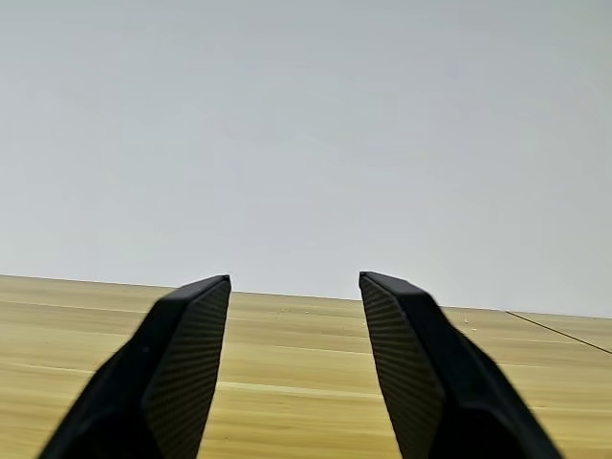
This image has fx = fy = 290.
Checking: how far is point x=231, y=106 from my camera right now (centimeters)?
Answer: 51.4 cm
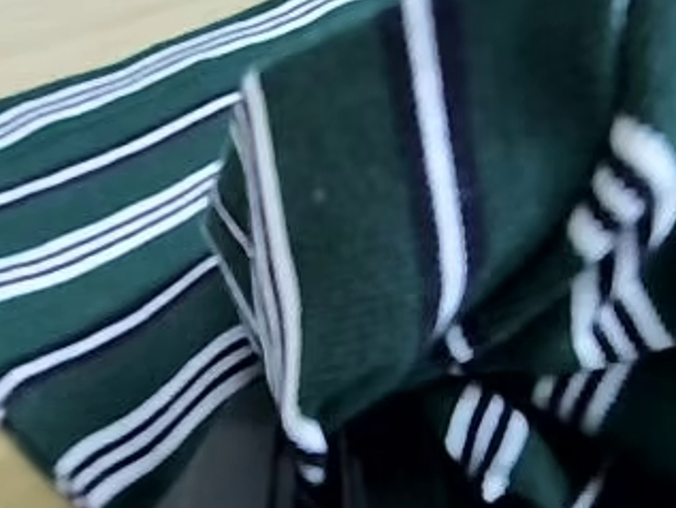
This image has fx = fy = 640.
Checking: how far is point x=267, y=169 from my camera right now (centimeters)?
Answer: 6.8 cm
